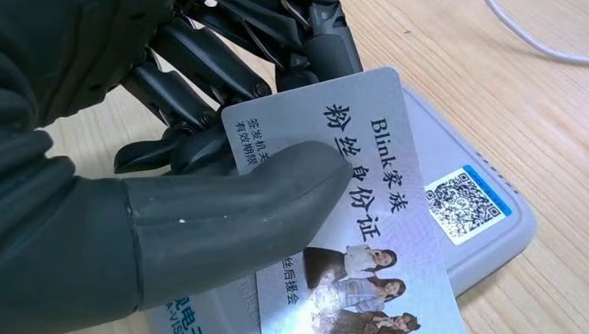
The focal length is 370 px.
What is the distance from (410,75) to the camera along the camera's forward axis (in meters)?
0.217

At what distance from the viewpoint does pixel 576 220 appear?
15.8 centimetres

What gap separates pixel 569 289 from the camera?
0.457 feet

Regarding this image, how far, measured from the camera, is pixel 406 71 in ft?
0.719

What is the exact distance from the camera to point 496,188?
0.443ft
